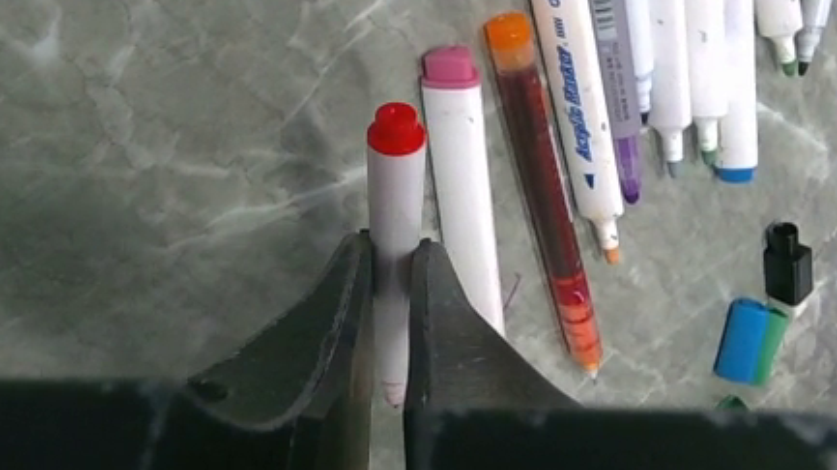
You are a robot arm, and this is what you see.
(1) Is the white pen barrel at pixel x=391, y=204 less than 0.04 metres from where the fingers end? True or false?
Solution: True.
